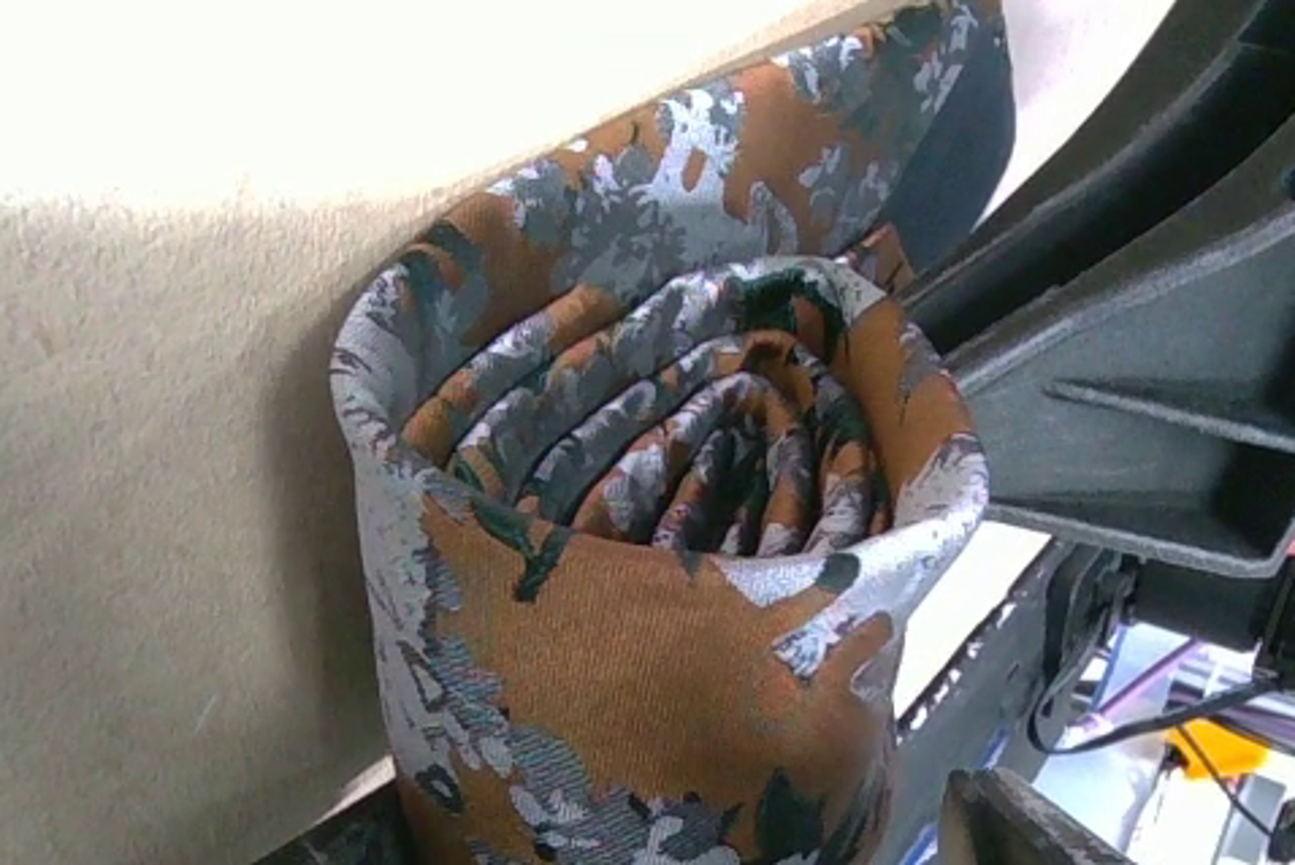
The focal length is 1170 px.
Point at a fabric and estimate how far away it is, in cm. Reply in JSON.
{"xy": [670, 465], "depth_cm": 14.5}
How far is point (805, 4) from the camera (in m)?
0.186
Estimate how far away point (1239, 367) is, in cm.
18.7
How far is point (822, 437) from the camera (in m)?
0.149
